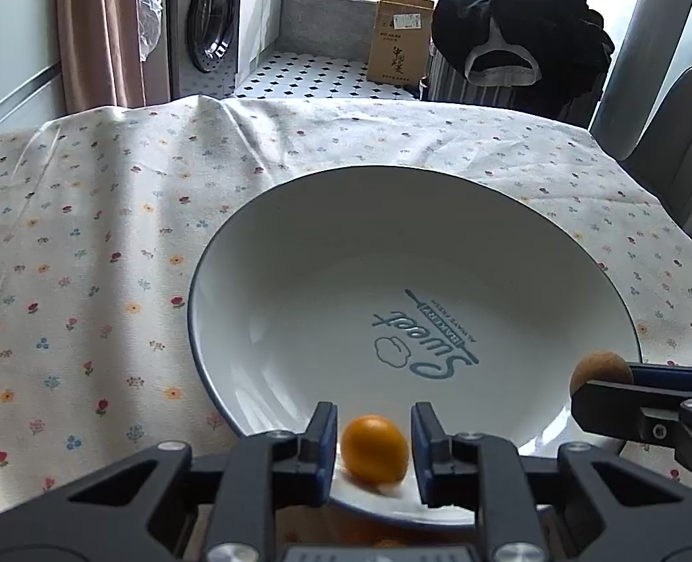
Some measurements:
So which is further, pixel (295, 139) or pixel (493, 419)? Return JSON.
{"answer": "pixel (295, 139)"}
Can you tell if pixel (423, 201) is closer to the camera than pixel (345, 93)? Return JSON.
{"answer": true}
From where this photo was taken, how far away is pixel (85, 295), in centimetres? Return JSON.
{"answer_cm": 23.7}
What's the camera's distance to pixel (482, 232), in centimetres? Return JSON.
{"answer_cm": 27.6}
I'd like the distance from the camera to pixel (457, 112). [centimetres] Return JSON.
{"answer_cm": 45.4}
